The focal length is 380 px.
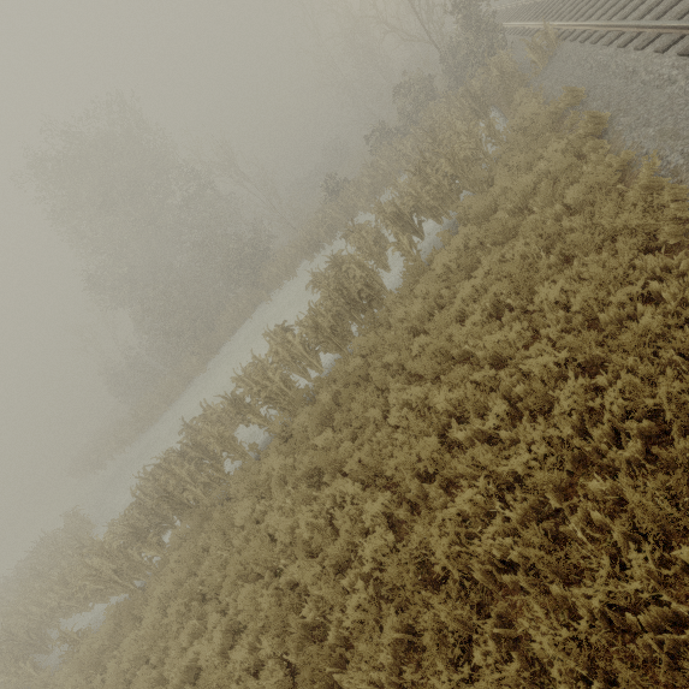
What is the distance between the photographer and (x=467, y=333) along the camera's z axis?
7.60m

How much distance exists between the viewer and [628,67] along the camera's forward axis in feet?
30.0

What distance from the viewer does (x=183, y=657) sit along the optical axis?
24.9 feet

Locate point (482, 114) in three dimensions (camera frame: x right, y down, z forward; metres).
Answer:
(5.78, -9.67, 16.30)

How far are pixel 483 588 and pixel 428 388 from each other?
344cm

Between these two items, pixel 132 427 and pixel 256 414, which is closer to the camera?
pixel 256 414

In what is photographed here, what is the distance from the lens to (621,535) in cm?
390

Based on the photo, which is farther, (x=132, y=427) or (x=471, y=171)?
(x=132, y=427)

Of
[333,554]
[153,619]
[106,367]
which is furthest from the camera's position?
[106,367]

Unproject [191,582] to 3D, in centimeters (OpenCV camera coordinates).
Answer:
(-356, 552, 886)

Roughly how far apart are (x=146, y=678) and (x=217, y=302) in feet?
93.1

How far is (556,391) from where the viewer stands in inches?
202

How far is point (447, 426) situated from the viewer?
268 inches

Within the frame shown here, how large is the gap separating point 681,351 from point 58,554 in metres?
23.7

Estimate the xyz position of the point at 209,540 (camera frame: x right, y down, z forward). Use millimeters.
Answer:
(-3611, 5225, 10203)

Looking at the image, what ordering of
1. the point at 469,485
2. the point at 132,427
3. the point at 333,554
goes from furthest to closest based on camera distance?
the point at 132,427 > the point at 333,554 > the point at 469,485

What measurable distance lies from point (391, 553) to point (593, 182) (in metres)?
7.53

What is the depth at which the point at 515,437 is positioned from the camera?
5.50 metres

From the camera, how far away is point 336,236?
2471cm

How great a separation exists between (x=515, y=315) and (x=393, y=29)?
71.0ft

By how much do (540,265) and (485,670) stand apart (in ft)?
19.5

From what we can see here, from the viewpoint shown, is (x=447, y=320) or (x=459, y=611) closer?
(x=459, y=611)

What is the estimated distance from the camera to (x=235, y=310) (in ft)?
97.6
